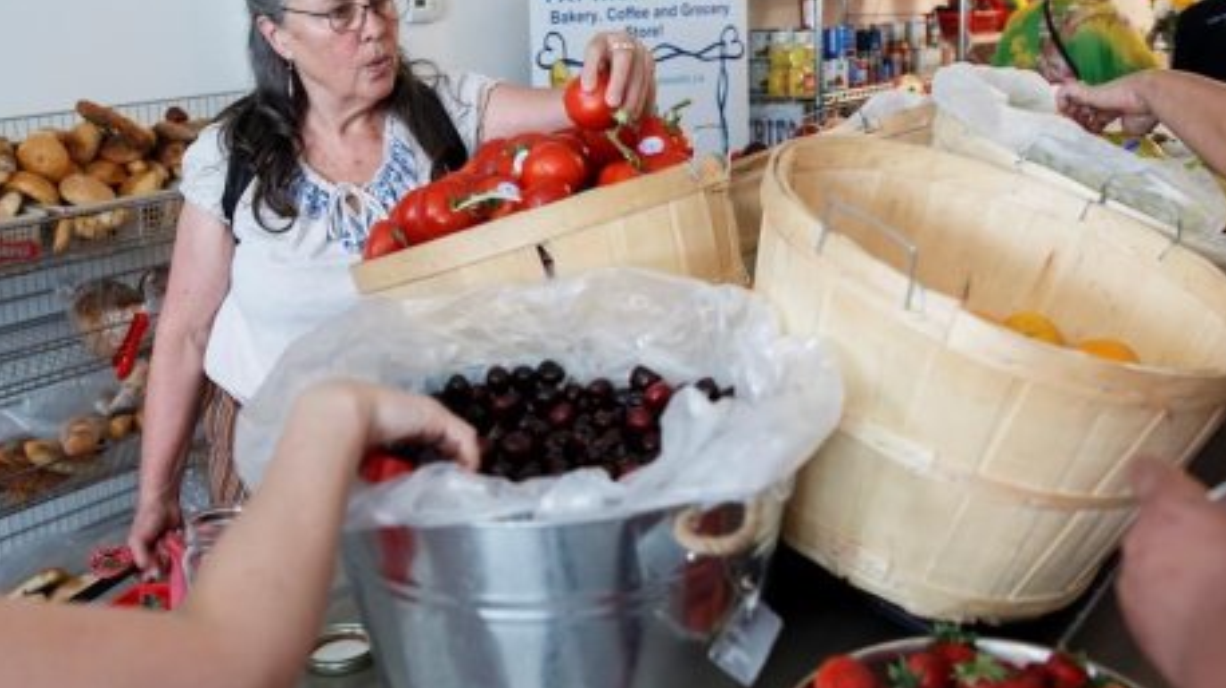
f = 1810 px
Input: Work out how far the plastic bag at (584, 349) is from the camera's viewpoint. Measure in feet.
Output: 4.8 feet
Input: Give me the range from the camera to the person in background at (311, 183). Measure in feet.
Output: 6.8 feet
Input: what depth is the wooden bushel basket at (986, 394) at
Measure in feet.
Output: 4.1 feet
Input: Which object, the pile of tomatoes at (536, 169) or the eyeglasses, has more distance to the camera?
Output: the eyeglasses
